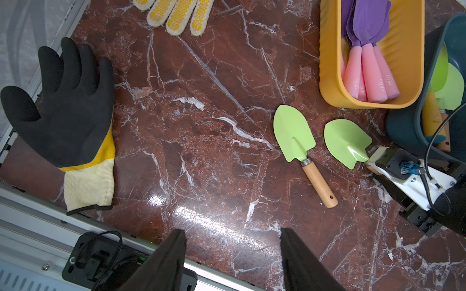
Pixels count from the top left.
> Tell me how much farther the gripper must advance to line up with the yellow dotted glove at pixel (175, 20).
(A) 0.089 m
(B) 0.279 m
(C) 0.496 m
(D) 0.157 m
(B)
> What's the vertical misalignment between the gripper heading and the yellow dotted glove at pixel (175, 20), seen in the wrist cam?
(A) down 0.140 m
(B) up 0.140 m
(B)
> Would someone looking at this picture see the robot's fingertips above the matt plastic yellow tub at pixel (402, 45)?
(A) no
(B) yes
(A)
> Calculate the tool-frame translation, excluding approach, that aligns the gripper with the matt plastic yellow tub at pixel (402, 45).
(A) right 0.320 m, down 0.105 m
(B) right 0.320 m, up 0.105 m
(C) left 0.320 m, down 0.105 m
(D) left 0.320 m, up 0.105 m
(B)
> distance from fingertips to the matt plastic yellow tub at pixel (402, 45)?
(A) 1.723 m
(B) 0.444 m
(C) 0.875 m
(B)
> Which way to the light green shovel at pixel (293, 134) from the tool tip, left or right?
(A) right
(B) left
(A)
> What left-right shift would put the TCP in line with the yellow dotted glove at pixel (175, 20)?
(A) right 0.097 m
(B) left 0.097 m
(B)
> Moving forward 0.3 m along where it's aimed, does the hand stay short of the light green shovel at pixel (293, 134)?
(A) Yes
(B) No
(B)
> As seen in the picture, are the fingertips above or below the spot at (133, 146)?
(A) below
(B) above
(A)
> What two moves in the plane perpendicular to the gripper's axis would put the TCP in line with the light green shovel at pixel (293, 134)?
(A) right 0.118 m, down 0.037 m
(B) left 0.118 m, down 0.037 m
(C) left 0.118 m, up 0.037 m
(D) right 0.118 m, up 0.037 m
(A)
